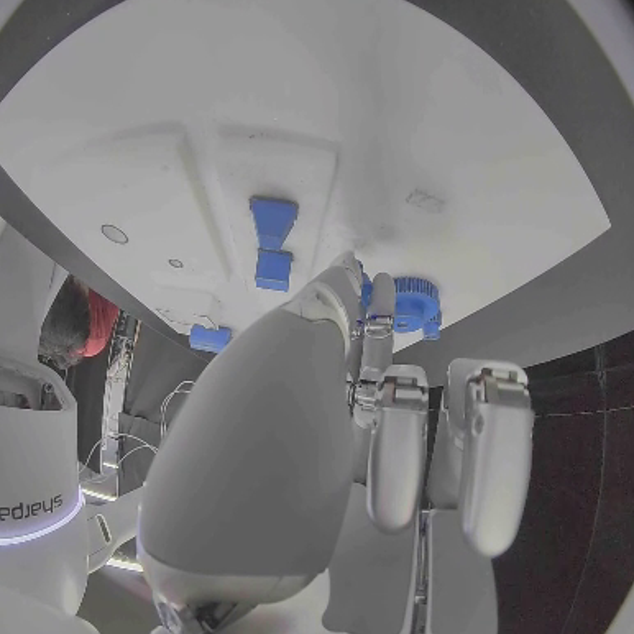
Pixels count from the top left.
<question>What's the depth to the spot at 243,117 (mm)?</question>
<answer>67 mm</answer>
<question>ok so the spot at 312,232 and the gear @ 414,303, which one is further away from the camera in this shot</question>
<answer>The gear @ 414,303</answer>
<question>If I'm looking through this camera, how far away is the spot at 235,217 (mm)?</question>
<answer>110 mm</answer>
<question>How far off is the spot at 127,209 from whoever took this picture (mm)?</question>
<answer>97 mm</answer>
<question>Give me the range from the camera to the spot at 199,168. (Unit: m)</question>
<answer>0.084 m</answer>
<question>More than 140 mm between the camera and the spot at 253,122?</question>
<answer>No</answer>
